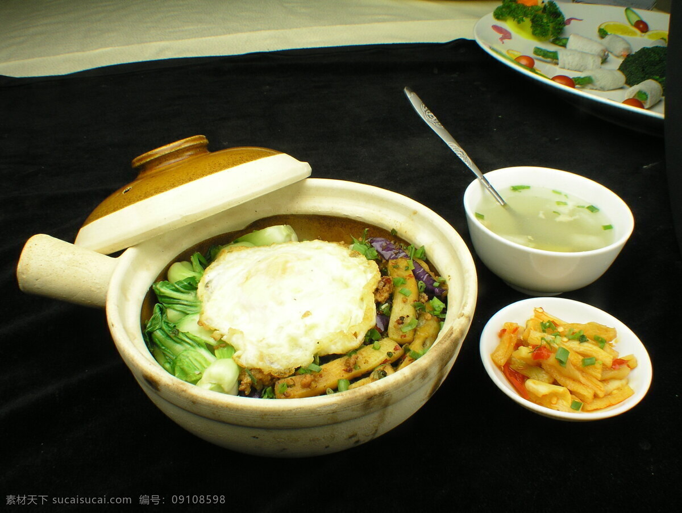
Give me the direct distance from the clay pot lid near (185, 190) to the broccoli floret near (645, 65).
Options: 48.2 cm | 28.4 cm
48.2 cm
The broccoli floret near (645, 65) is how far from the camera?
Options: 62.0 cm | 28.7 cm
62.0 cm
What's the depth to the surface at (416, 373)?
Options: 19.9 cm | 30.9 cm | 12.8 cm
30.9 cm
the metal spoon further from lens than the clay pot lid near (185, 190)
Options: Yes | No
Yes
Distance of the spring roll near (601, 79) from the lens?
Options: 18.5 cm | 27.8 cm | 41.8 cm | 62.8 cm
62.8 cm
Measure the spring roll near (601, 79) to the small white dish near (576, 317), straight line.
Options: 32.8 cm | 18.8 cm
32.8 cm
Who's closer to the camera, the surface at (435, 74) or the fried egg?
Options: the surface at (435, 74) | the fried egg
the fried egg
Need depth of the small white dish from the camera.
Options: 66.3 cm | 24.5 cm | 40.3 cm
40.3 cm
